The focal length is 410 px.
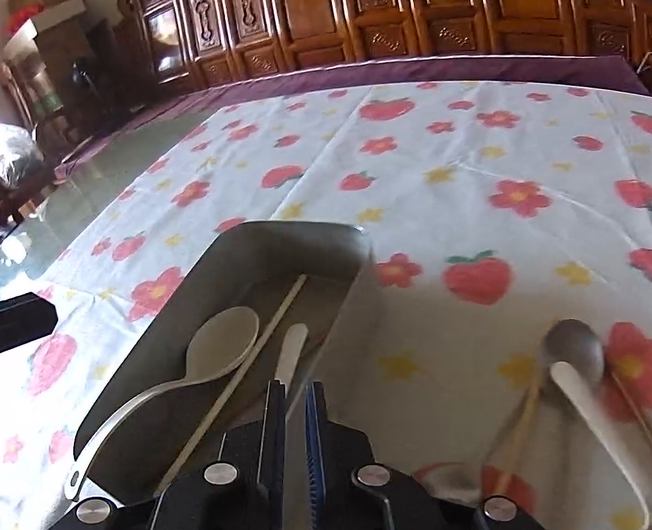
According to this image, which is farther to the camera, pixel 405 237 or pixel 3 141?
pixel 3 141

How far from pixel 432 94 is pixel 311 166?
9.36 inches

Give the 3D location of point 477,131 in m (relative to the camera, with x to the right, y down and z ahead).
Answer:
(0.175, -0.154, 0.429)

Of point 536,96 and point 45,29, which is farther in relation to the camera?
point 45,29

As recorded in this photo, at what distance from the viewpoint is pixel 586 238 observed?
0.887ft

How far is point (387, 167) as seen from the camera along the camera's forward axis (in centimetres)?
41.3

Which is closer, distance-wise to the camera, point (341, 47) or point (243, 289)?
point (243, 289)

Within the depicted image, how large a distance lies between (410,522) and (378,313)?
0.666ft

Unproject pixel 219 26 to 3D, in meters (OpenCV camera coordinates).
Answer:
(-0.391, -0.938, 1.352)

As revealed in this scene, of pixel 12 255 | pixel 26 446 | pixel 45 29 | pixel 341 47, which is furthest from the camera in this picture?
pixel 45 29

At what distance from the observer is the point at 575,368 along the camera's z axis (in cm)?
19.0

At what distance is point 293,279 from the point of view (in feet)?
1.03

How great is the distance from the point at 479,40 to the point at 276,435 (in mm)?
1249

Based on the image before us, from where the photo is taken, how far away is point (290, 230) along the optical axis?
287 millimetres

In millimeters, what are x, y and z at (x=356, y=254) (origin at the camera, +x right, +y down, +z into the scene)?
(20, -7, 269)

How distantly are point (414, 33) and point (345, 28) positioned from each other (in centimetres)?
22.9

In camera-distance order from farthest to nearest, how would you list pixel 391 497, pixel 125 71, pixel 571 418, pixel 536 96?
pixel 125 71 > pixel 536 96 > pixel 571 418 > pixel 391 497

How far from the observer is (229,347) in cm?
26.8

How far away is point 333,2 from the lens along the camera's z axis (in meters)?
1.14

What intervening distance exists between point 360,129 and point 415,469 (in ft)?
1.38

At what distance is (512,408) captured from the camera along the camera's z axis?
7.73 inches

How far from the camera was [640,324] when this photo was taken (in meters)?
0.20

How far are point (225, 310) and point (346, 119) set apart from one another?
14.11 inches
